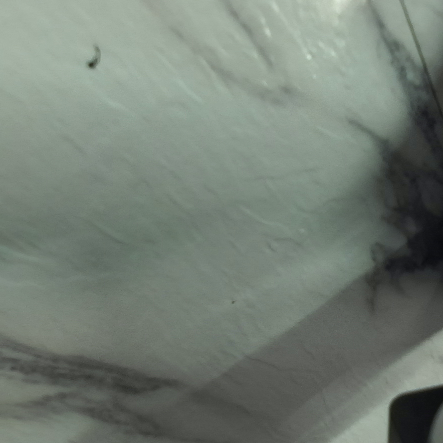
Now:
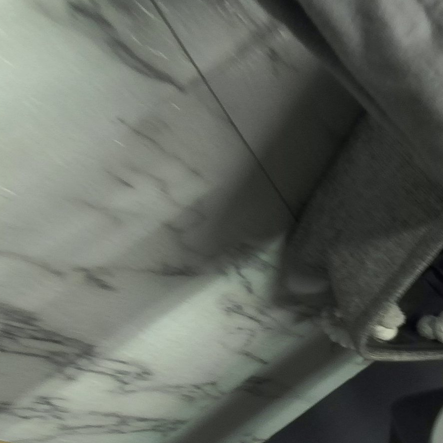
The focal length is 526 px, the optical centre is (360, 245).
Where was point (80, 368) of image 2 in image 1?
out of view
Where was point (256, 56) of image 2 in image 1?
out of view
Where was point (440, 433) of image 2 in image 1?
on the gripper
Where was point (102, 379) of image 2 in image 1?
out of view
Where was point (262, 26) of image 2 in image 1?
out of view
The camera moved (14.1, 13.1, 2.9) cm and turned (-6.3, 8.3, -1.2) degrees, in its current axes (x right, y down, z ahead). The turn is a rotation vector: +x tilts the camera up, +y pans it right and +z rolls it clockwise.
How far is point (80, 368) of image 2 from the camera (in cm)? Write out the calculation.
Match in image 1: out of view, so can't triangulate
Estimated depth ≈ 38.9 cm
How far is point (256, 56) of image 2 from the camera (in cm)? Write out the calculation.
Match in image 1: out of view, so can't triangulate
Estimated depth ≈ 29.9 cm
